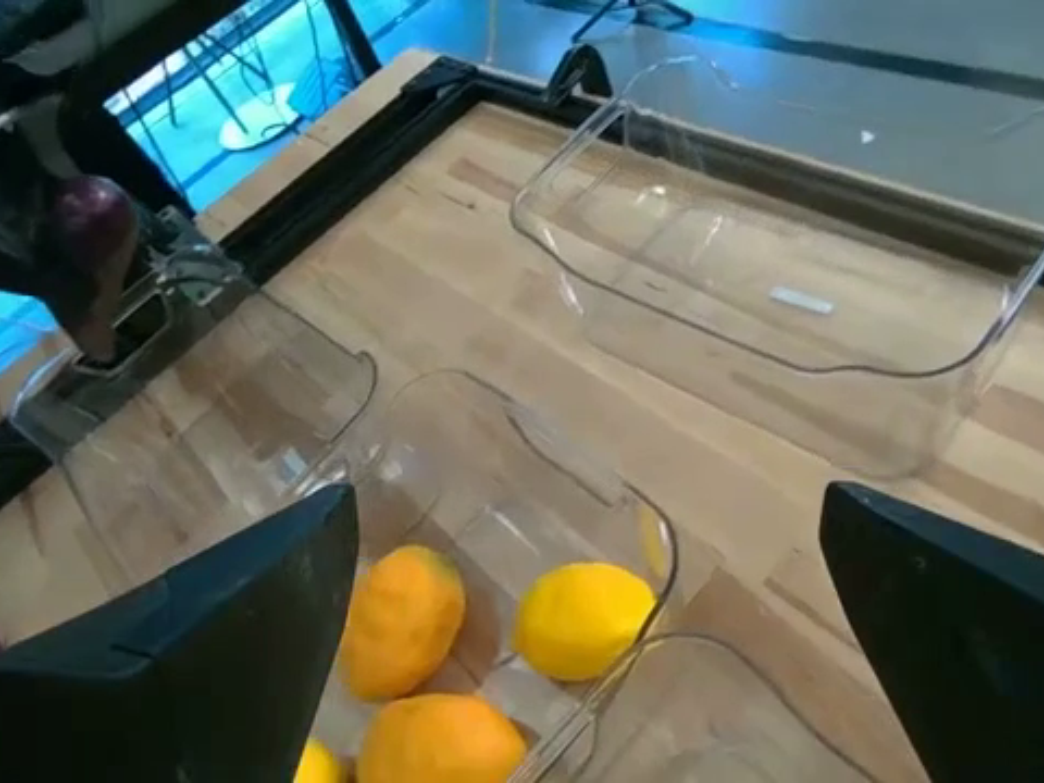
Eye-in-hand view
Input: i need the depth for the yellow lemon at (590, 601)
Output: Around 32.1 cm.
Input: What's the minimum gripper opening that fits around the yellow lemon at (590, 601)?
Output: 5.1 cm
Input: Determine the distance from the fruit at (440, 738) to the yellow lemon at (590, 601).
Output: Approximately 8.6 cm.
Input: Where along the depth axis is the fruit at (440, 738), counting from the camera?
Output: 29.8 cm or so.
